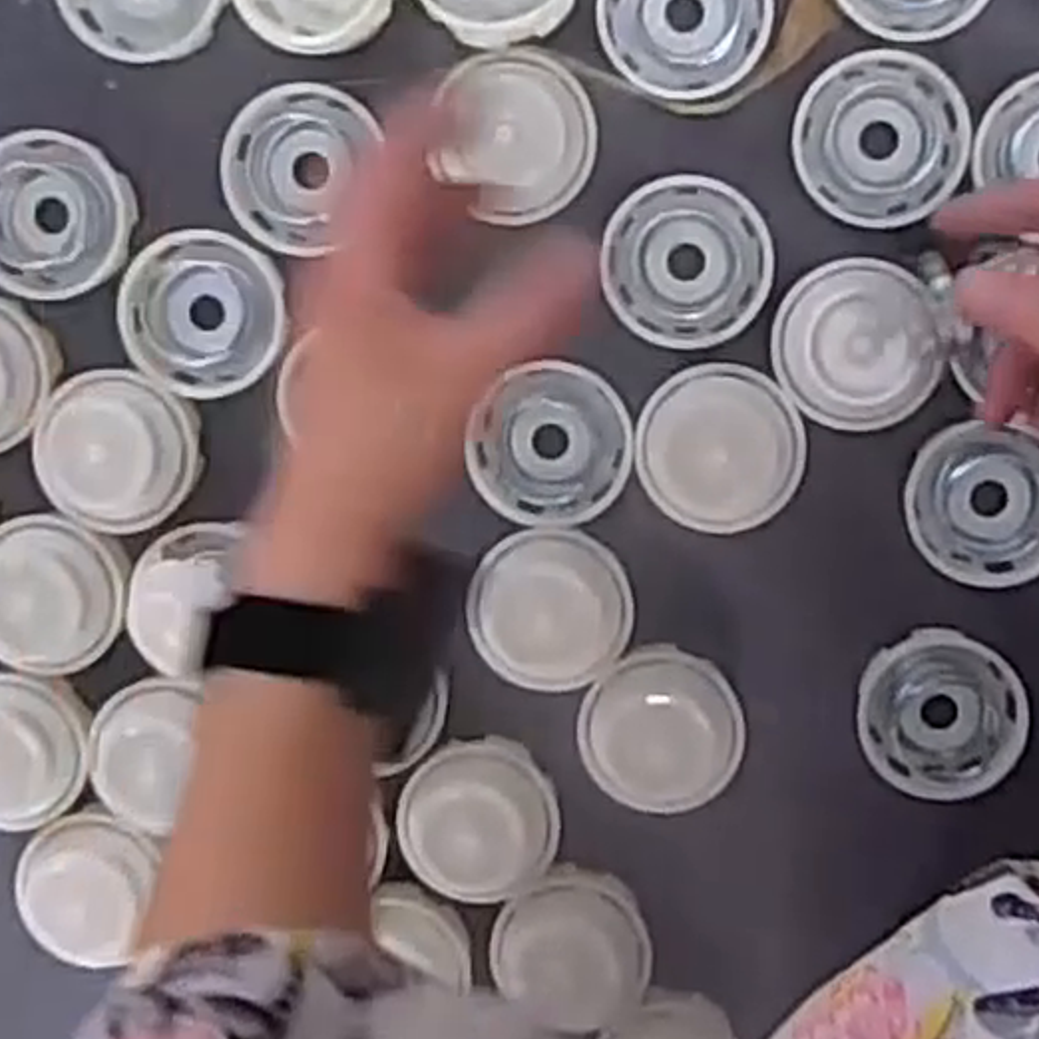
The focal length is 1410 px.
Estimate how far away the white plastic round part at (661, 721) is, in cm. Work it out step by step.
Edges: (575, 731), (746, 731)
Actual size ≈ 6.4 cm
Apparent size = 746 - 575 = 171 px
Depth = focal length · actual size / apparent size = 1410 · 6.4 / 171 = 52.8 cm
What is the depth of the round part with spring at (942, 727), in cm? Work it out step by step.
Edges: (855, 716), (1031, 716)
Actual size ≈ 6.7 cm
Apparent size = 1031 - 855 = 176 px
Depth = focal length · actual size / apparent size = 1410 · 6.7 / 176 = 53.7 cm
